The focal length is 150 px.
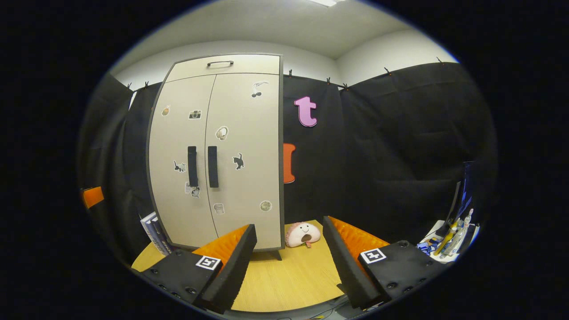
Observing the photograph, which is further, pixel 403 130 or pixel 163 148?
pixel 403 130

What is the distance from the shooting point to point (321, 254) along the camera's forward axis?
58.4cm

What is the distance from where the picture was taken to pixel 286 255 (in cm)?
59.9

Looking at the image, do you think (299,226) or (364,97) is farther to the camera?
(364,97)

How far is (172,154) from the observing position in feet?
1.301

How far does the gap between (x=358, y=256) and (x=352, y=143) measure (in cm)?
122.8

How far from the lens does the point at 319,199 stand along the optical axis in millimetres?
1241

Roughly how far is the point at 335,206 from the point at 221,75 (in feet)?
4.587

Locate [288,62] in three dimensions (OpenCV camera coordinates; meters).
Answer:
(0.035, -1.411, 1.330)

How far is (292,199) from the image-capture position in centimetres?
115.9

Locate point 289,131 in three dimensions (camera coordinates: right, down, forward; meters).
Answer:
(0.034, -0.290, 1.119)

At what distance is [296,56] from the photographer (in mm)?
1387

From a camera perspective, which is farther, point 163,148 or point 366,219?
point 366,219

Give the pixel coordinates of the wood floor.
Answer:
(284,280)

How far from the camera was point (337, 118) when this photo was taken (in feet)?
3.984

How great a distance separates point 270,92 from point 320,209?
117.9cm

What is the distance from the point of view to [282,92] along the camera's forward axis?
1.603ft

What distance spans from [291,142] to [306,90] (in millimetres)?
595
